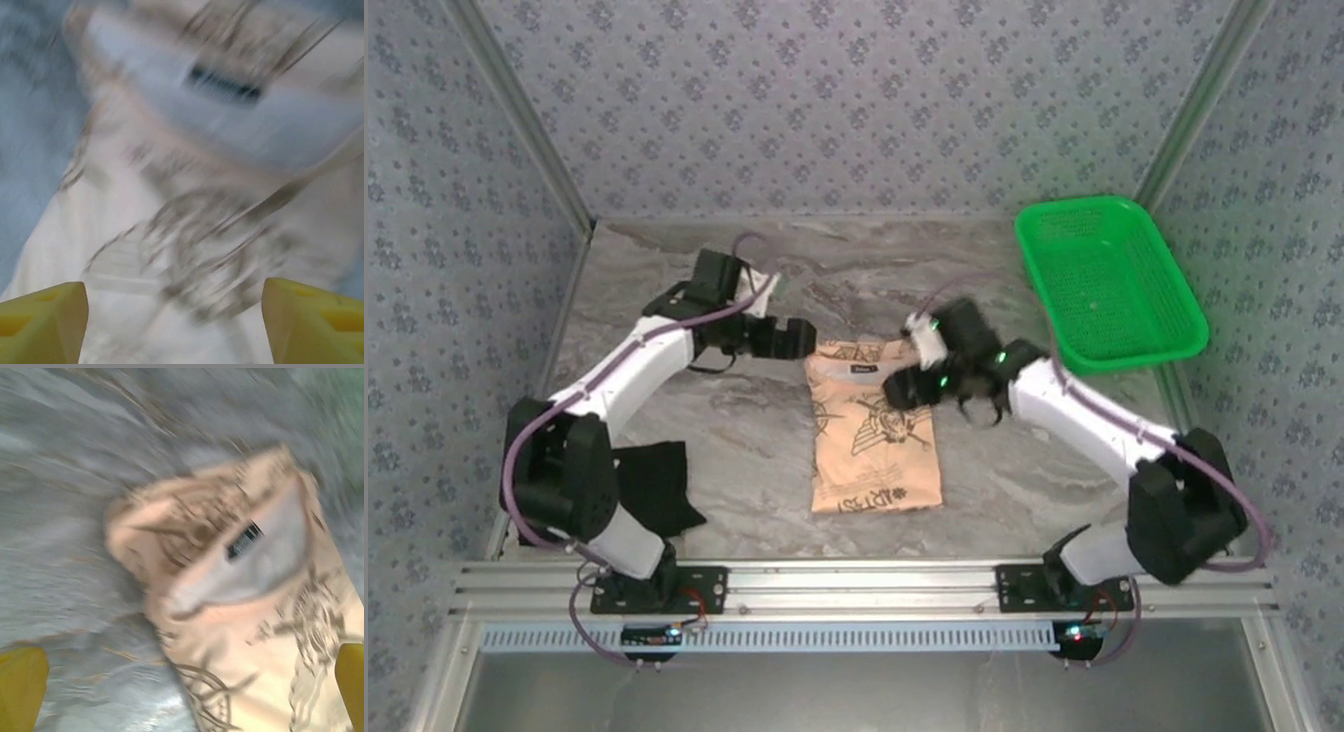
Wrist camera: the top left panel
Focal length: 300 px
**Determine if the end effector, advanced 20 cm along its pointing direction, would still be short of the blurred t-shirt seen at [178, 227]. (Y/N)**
N

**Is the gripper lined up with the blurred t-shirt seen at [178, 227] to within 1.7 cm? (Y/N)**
N

